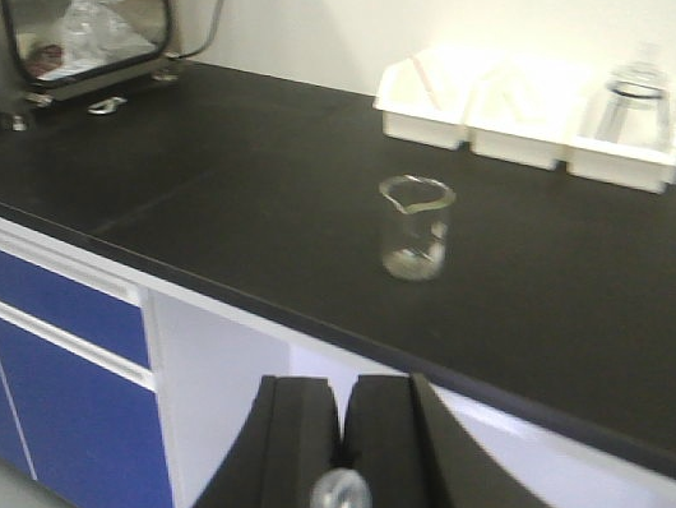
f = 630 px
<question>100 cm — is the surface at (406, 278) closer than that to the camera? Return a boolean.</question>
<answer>True</answer>
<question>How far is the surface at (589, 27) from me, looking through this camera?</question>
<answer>Approx. 110.4 cm</answer>
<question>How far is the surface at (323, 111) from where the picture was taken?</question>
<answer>Approx. 125.3 cm</answer>
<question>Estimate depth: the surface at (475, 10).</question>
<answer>Approx. 118.7 cm</answer>
